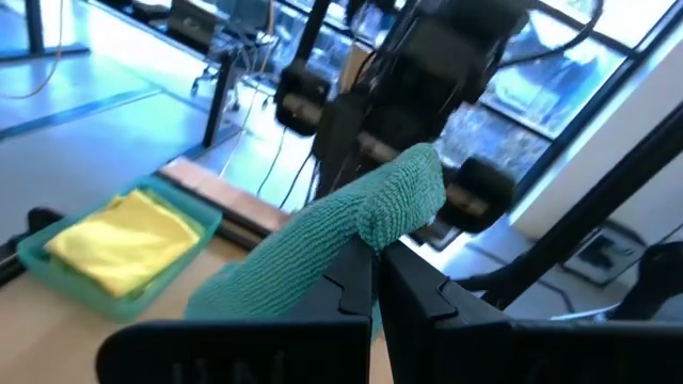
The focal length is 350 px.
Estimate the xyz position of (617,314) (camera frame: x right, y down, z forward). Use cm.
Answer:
(106.9, 46.4, 134.0)

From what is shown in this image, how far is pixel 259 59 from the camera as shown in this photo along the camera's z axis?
242.9cm

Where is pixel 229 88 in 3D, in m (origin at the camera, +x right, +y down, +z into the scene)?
(-0.742, -0.698, 2.227)

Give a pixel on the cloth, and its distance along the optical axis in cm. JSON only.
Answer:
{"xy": [321, 251], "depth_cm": 10.4}

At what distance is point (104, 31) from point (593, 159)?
443.7 centimetres

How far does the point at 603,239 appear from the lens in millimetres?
3060

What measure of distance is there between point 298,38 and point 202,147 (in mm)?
1277

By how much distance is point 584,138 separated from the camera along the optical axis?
9.698ft

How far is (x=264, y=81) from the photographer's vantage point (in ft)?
10.500

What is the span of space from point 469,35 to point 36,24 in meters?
3.252

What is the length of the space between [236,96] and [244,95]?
0.583ft

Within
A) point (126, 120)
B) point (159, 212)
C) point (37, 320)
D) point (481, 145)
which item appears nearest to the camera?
point (37, 320)

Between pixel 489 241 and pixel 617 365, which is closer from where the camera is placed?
pixel 617 365

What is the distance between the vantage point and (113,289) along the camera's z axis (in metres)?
0.478

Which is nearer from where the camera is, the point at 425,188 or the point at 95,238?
the point at 425,188

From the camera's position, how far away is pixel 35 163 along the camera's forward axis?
5.528ft

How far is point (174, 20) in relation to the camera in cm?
170.8

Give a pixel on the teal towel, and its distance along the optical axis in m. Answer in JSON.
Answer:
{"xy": [368, 240], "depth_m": 0.099}

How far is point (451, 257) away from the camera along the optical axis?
2648 millimetres
